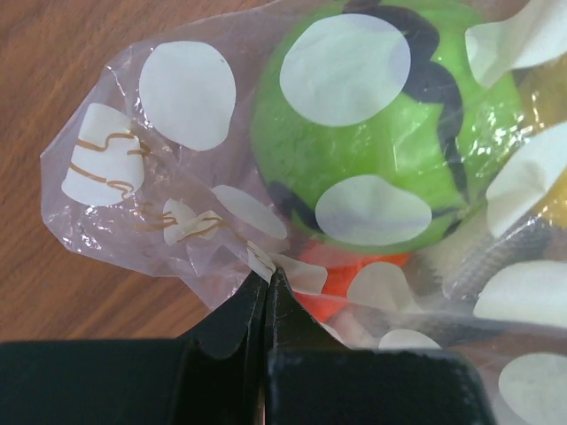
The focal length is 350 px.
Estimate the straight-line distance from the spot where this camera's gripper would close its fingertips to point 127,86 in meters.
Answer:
0.092

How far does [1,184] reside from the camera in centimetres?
17.7

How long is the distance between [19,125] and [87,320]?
12.6 centimetres

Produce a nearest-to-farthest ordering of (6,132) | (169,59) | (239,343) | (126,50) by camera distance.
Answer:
(239,343) < (169,59) < (126,50) < (6,132)

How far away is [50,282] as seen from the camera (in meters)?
0.207

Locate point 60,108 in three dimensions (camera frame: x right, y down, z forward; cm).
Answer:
(-10.6, -5.0, 15.9)

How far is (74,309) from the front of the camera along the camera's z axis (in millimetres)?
217

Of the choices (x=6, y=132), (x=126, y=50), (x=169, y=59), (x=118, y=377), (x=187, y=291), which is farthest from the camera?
(x=187, y=291)

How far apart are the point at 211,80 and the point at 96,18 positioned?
0.221ft

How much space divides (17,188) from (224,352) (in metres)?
0.178

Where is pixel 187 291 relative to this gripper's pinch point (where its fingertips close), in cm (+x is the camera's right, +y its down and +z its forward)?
(-5.3, 2.1, 5.8)

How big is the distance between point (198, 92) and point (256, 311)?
0.250ft

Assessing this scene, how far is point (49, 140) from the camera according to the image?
166 millimetres

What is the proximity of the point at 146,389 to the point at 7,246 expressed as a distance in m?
0.223

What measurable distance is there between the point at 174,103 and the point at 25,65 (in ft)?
0.282

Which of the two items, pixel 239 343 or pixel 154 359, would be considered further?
pixel 239 343

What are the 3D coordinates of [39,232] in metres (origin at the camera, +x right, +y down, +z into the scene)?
(-0.139, 0.009, 0.190)

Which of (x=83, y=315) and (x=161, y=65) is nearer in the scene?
(x=161, y=65)

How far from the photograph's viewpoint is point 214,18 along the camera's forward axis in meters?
0.140

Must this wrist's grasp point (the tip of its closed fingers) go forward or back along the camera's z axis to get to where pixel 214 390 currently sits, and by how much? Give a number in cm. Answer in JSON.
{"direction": "back", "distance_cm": 10.1}

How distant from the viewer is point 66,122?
0.478 ft

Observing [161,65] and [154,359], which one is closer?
[154,359]

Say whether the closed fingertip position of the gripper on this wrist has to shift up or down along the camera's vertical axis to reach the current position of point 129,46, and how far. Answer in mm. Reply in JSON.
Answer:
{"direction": "up", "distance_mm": 96}

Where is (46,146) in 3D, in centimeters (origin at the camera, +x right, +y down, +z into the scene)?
(-11.9, -3.4, 16.7)

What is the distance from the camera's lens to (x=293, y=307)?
3.81 inches

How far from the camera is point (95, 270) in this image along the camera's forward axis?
20.2 cm

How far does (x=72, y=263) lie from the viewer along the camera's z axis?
200 mm
